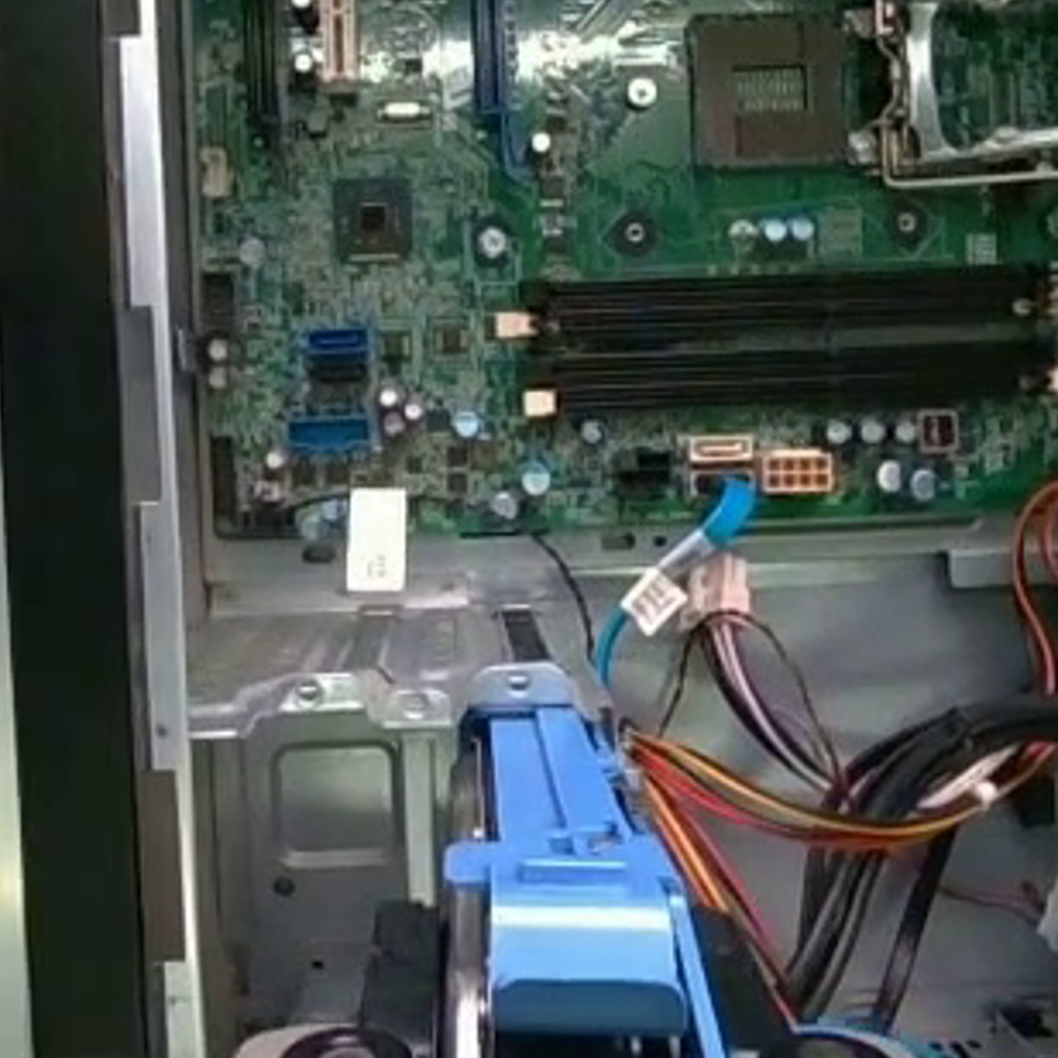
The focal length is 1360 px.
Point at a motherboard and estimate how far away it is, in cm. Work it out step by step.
Location: (565, 242)
Edge pixels: (192, 91), (910, 77)
Size in the image = sqrt((910 - 192)^2 + (91 - 77)^2) = 718 px
True size: about 19.5 cm
Depth = focal length * true size / size in the image = 1360 * 19.5 / 718 = 36.9 cm
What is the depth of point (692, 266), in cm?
37.2
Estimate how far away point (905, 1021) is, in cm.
38.7
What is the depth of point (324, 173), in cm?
37.1
